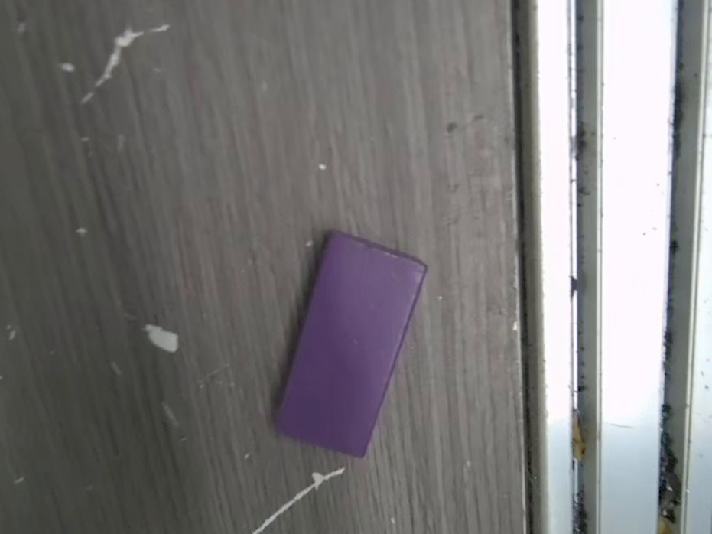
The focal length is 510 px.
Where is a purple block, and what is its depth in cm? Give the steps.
Pixel: (369, 281)
Endpoints: (318, 445), (379, 246)
Span in the image = √((379 - 318)² + (445 - 246)²) = 208 px
Physical span ≈ 6.0 cm
Depth = focal length × physical span / span in the image = 510 × 6.0 / 208 = 14.7 cm
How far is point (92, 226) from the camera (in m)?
0.16
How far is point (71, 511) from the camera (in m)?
0.18
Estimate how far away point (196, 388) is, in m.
0.17
